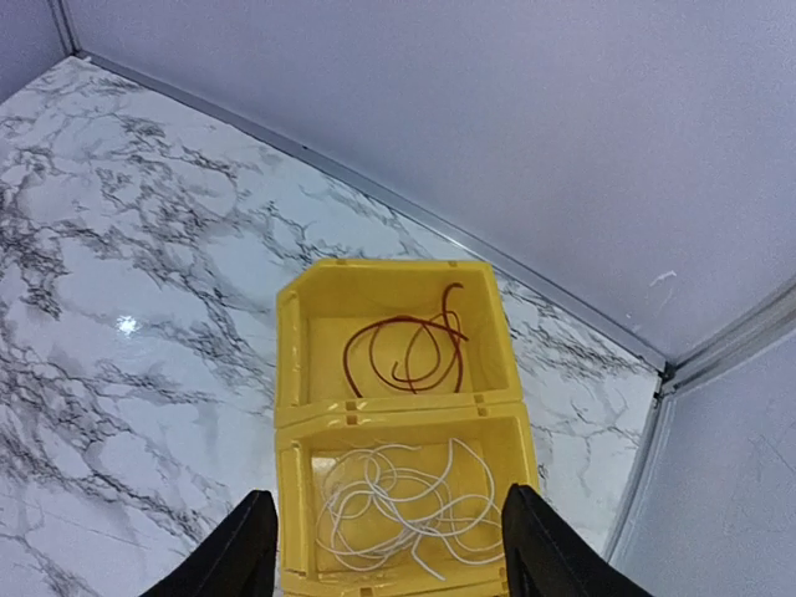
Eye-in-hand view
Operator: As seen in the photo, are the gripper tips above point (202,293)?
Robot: no
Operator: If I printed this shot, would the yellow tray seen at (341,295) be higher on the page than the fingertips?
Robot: yes
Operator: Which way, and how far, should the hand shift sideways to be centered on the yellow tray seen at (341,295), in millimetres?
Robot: 39 millimetres to the left
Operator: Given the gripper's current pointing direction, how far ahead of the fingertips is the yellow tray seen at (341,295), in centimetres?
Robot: roughly 26.2 centimetres
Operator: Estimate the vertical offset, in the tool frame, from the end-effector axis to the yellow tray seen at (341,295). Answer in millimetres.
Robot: 70 millimetres down
